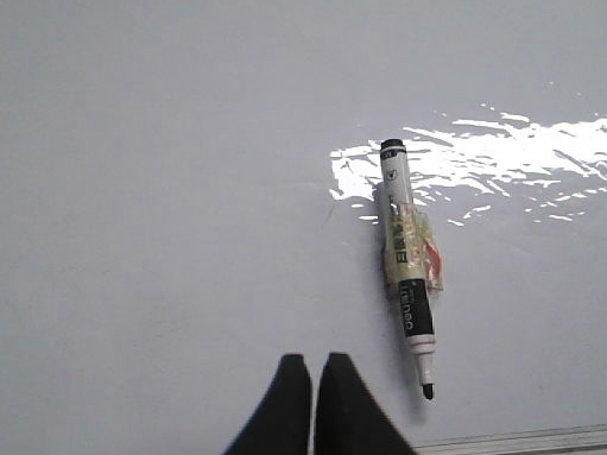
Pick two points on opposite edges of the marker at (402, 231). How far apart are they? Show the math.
True span ≈ 13.8 cm
Endpoints: (387, 141), (432, 398)
Span in pixels = √((432 - 387)² + (398 - 141)²) = 261 px
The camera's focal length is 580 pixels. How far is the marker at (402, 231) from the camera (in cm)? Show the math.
Depth = focal length × true span / span in pixels = 580 × 13.8 / 261 = 30.7 cm
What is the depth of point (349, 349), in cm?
30.5
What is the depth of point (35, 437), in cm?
29.0
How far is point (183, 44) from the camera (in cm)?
38.2
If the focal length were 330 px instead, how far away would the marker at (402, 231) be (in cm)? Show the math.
Depth = focal length × true span / span in pixels = 330 × 13.8 / 261 = 17.4 cm
